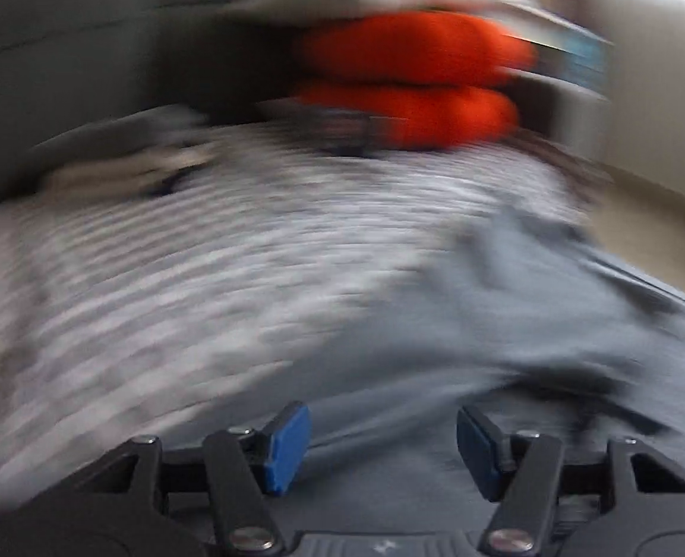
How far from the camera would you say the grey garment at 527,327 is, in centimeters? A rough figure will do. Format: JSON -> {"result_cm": 26}
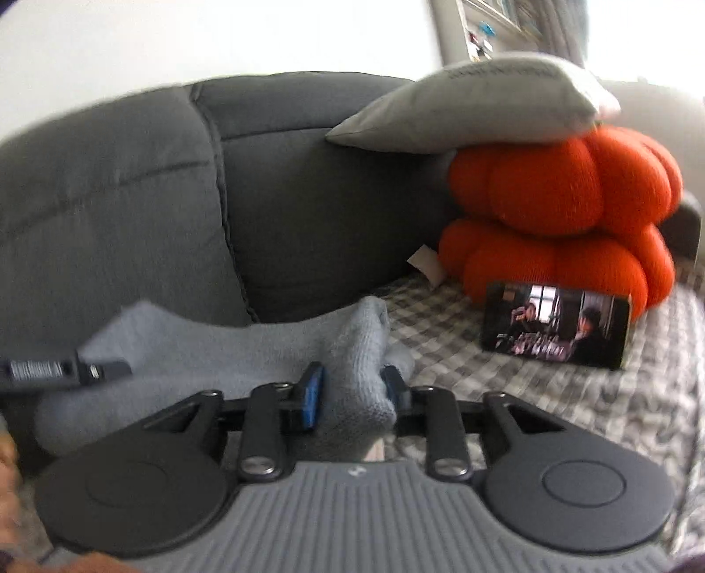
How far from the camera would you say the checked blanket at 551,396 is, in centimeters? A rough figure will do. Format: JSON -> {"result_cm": 24}
